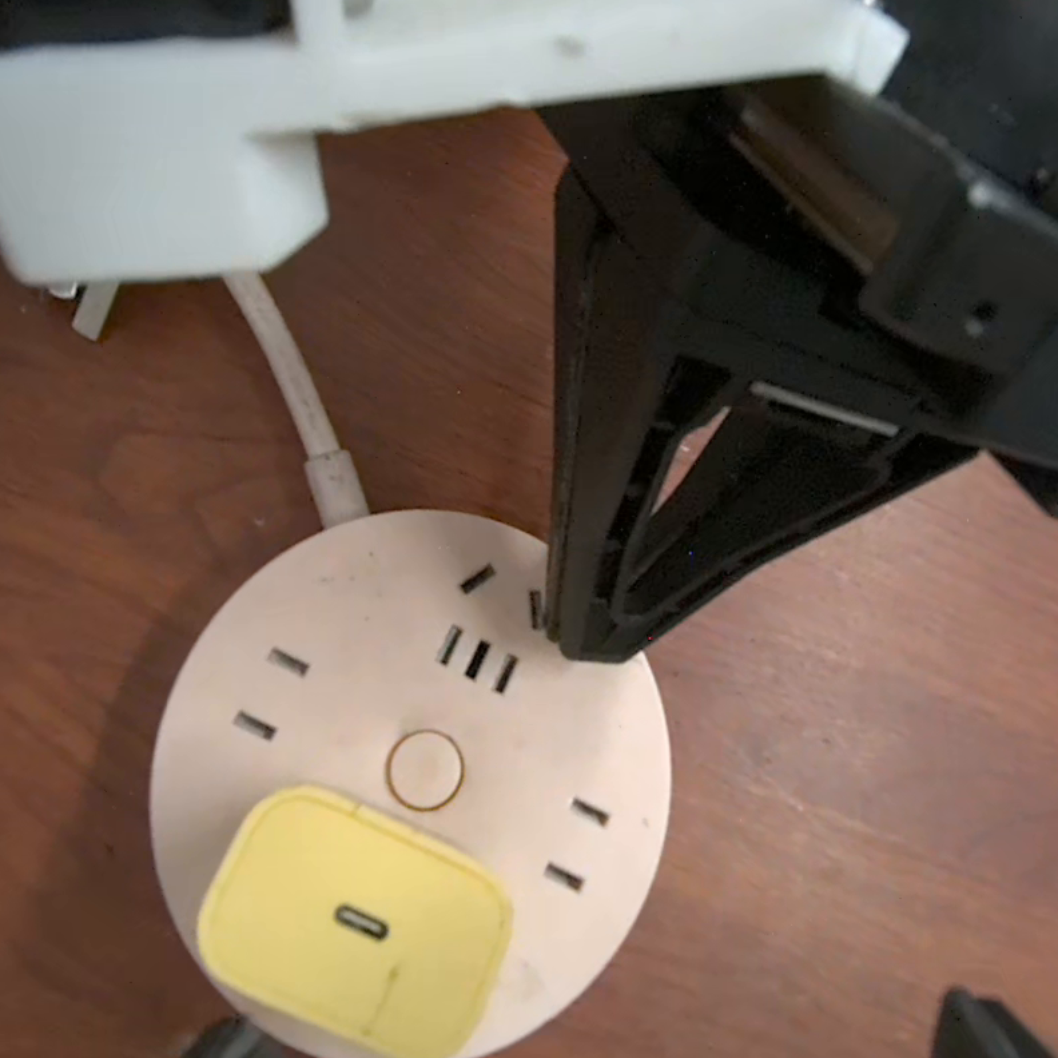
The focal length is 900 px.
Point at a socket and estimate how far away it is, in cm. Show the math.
Location: (374, 643)
Edges: (178, 676), (657, 864)
Size in pixels = √((657 - 178)² + (864 - 676)²) = 515 px
Real size ≈ 10.1 cm
Depth = focal length × real size / size in pixels = 900 × 10.1 / 515 = 17.7 cm
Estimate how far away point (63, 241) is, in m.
0.082
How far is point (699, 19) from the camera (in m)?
0.078
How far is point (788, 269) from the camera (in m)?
0.110
